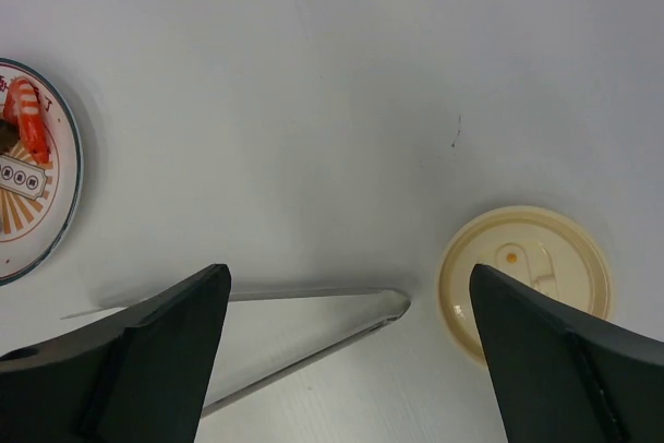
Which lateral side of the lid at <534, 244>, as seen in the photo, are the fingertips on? left
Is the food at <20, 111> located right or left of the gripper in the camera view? left
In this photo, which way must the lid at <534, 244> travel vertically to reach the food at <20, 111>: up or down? up
